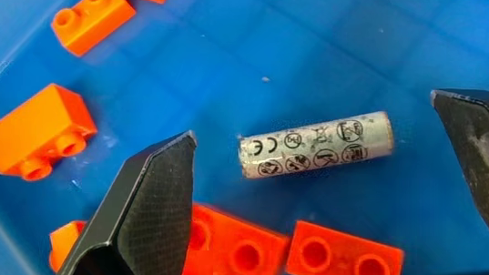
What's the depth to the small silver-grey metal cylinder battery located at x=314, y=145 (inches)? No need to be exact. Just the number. 4
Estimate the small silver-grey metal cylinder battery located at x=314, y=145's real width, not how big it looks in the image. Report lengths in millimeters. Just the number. 14
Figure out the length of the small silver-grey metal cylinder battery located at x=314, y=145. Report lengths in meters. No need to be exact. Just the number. 0.05
